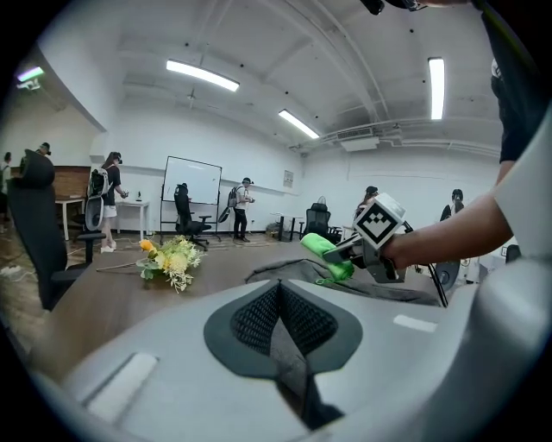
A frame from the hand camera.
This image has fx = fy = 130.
The image puts the spot at (166, 205) at a depth of 2.27 m.
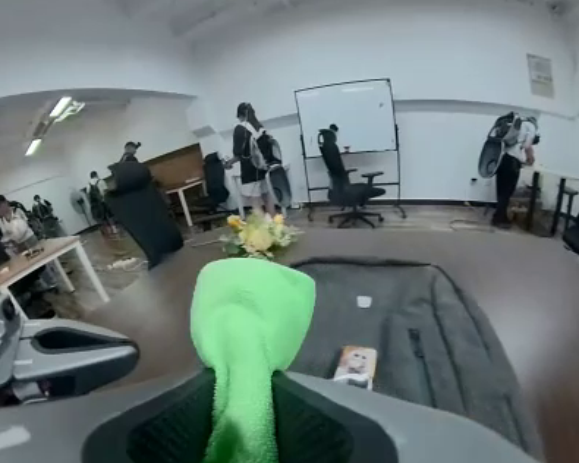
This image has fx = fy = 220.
The image puts the spot at (154, 142) at a depth of 3.77 m.
